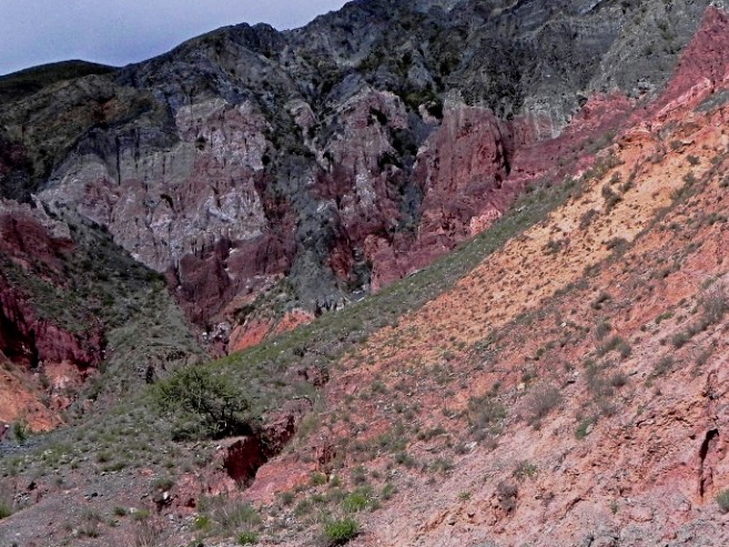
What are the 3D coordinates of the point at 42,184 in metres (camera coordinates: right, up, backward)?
(-23.68, 6.53, -62.98)

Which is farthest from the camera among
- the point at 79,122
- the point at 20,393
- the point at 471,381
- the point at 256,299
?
the point at 79,122

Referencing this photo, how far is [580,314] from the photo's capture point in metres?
21.3

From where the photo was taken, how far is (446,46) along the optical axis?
2804 inches

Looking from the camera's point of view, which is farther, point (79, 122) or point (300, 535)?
point (79, 122)

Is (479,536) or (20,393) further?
(20,393)

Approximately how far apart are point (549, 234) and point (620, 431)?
55.2ft

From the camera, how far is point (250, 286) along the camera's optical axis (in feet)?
181

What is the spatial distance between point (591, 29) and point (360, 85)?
1812 centimetres

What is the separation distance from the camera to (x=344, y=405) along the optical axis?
2376 cm

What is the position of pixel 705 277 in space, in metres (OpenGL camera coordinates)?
(7.21, -0.09, -17.99)

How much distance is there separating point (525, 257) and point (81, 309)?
104 feet

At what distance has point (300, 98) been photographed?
226 ft

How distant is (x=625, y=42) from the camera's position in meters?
48.5

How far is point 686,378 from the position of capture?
44.4 feet

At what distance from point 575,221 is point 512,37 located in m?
38.5

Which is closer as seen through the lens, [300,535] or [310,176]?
[300,535]

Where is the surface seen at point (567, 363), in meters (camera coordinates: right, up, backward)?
(4.44, -1.97, -18.57)

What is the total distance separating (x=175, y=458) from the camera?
2251 cm

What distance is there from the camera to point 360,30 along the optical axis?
78770 mm

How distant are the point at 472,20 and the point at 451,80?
1201 cm

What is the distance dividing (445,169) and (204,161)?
1845 cm

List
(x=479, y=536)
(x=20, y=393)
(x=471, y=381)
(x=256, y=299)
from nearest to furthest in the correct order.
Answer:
(x=479, y=536) < (x=471, y=381) < (x=20, y=393) < (x=256, y=299)
